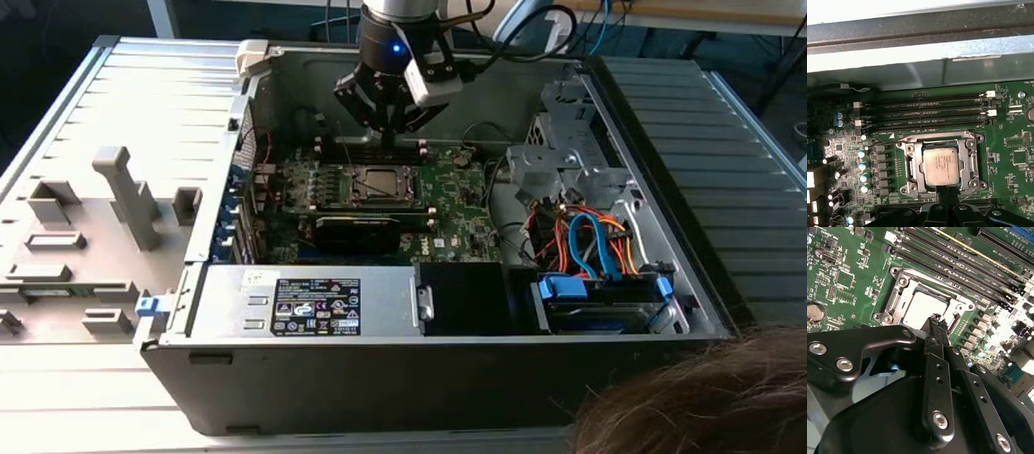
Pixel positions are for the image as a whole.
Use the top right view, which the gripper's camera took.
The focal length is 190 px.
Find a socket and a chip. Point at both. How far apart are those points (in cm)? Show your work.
Socket: at (905, 160), depth ≈ 21.8 cm
Chip: at (941, 164), depth ≈ 21.5 cm
Difference in the image plane ≈ 4.2 cm
Depth difference = 21.8 − 21.5 = 0.3 cm
Distance = √(difference in the image plane² + depth difference²) = √(4.2² + 0.3²) = 4.2 cm
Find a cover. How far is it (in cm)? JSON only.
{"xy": [967, 162], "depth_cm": 21.6}
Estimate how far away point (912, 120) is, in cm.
22.3
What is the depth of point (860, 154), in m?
0.219
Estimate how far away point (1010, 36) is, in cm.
7.3
